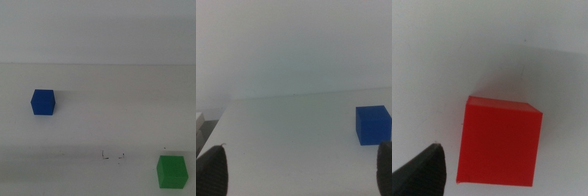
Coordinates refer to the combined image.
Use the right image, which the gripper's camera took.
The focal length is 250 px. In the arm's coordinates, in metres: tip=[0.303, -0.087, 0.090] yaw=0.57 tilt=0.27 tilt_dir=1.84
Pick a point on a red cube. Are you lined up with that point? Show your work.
Red cube: at (498, 140)
Where the gripper would land: (514, 144)
Gap right in the picture ≈ -0.010 m
Gap up in the picture ≈ 0.003 m
Picture right, in the arm's axes = (cos(yaw), sin(yaw)) = (cos(0.57), sin(0.57)) = (0.842, 0.540)
Picture up, in the arm's axes = (-sin(yaw), cos(yaw)) = (-0.540, 0.842)
Move = gap right · picture right + gap up · picture up = -0.010 · (0.842, 0.540) + 0.003 · (-0.540, 0.842) = (-0.010, -0.003) m
Goal = tip + move = (0.303, -0.087) + (-0.010, -0.003) = (0.293, -0.090) m
Length of the move = √((-0.010)² + (-0.003)²) = 0.010 m
Lined up (within 0.02 m)? 0.010 < 0.02, so yes
